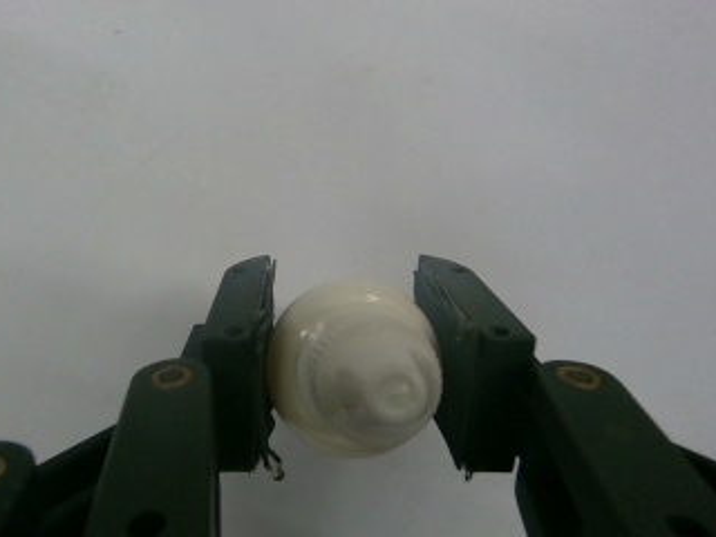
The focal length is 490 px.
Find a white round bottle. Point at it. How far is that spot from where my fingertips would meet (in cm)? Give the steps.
Where the fingertips would meet: pixel (341, 296), depth ~ 11.2 cm
White round bottle: pixel (356, 379), depth ~ 7.0 cm
Ahead = object depth - fingertip depth = 7.0 - 11.2 = -4.2 cm
Right of the fingertips ~ -0.1 cm
Down from the fingertips ~ 1.0 cm
Distance = sqrt(ahead**2 + right**2 + down**2) = sqrt((-4.2)**2 + (-0.1)**2 + 1.0**2) = 4.3 cm
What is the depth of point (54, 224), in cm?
14.6
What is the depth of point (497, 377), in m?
0.074
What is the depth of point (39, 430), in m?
0.139
